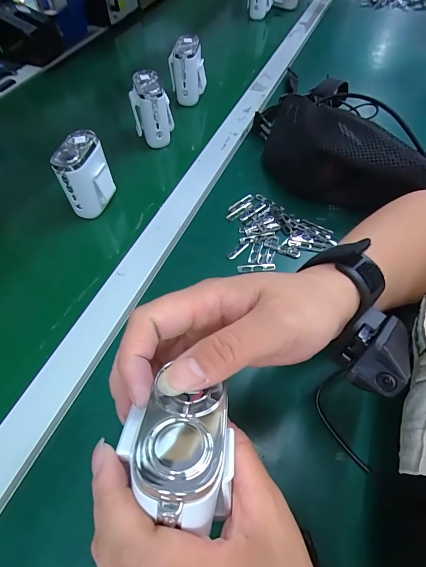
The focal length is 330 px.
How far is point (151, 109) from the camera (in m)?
0.459
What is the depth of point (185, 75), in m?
0.528
